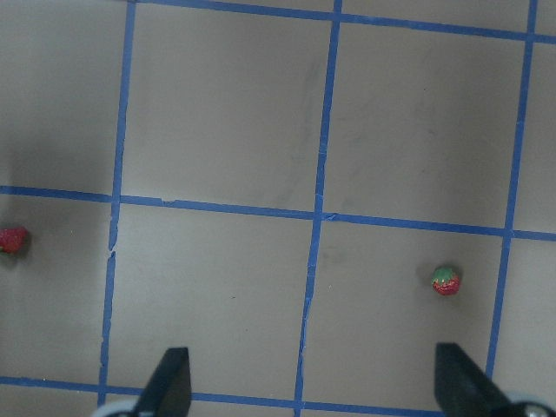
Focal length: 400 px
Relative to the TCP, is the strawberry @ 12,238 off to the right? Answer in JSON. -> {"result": false}
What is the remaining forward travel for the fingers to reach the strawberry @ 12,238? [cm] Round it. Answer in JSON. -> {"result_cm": 30}
